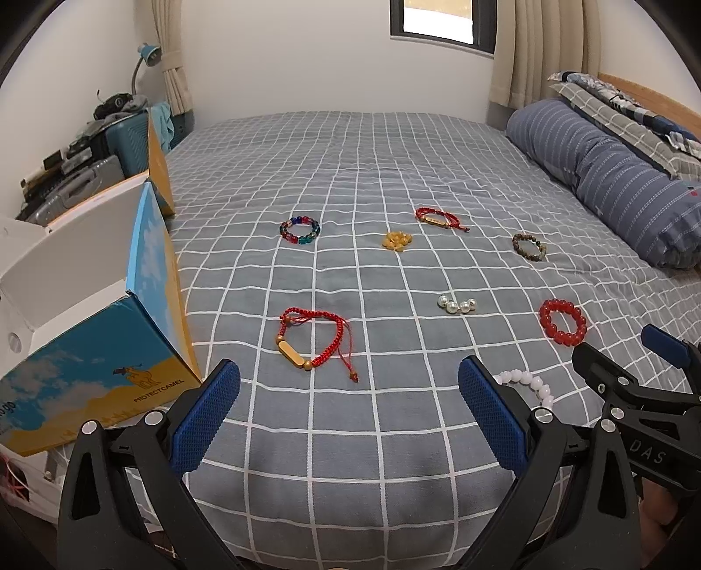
Work out how far point (x=481, y=267) is from the camera's viewpoint. In cm, please. Answer in a sentence. Answer: It's roughly 30.8 cm from the lens.
Work out how far point (x=347, y=268) is from the camera's viewpoint. In cm, please. Answer in a sentence. Answer: It's roughly 30.6 cm from the lens.
Work out how far point (x=190, y=105) is from the camera's viewpoint. In cm, please. Answer in a sentence. Answer: It's roughly 90.4 cm from the lens.
Work out how far point (x=127, y=352) is from the camera's viewpoint. In cm, please. Answer in a sentence. Answer: It's roughly 13.4 cm from the lens.
Work out how far point (x=122, y=359) is from the camera's viewpoint. In cm, please. Answer in a sentence. Answer: It's roughly 13.4 cm from the lens.
Work out how far point (x=129, y=304) is from the camera's viewpoint. In cm, please. Answer in a sentence. Answer: It's roughly 12.1 cm from the lens.
